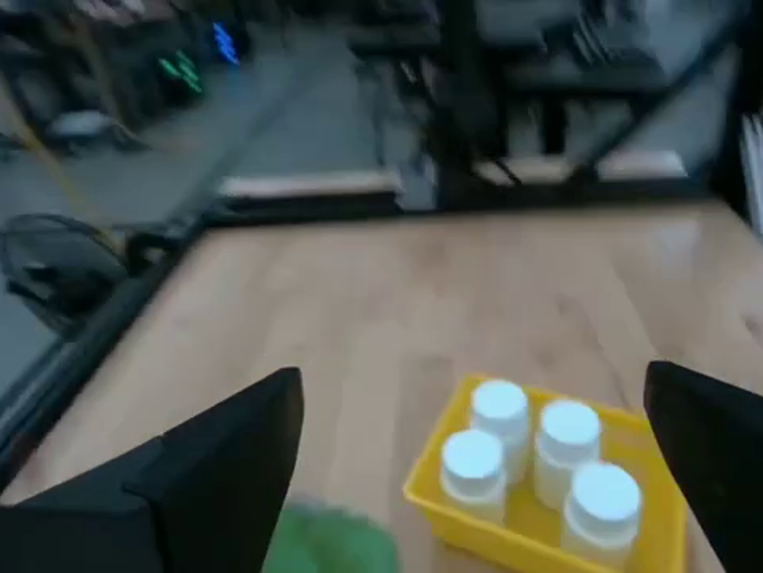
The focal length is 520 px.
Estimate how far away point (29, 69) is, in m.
3.916
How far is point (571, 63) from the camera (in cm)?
125.9
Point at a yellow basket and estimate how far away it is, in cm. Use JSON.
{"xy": [517, 546], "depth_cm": 28.8}
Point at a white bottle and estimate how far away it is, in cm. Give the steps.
Location: (567, 445)
Endpoints: (535, 453), (599, 457)
Apparent size = √((599 - 535)² + (457 - 453)²) = 64 px
Physical size ≈ 4.1 cm
Depth = focal length · physical size / apparent size = 520 · 4.1 / 64 = 33.3 cm
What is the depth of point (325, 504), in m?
0.383
